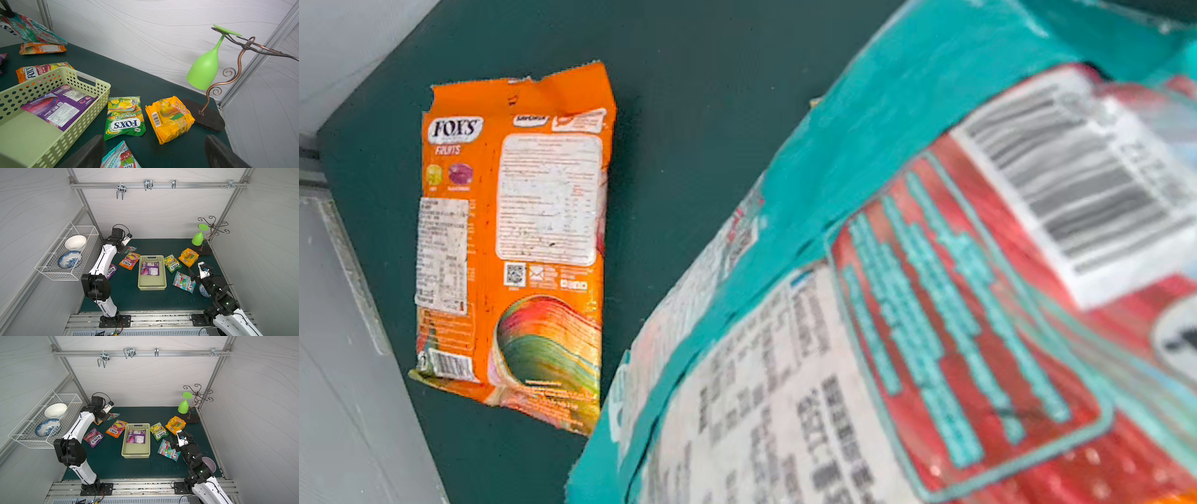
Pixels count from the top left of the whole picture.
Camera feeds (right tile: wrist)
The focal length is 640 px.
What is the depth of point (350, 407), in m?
0.398
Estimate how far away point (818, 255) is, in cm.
8.5
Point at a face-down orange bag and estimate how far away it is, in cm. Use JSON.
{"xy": [516, 246], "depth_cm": 33.2}
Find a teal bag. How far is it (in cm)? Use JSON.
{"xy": [1024, 305], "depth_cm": 6.3}
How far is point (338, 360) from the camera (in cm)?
40.8
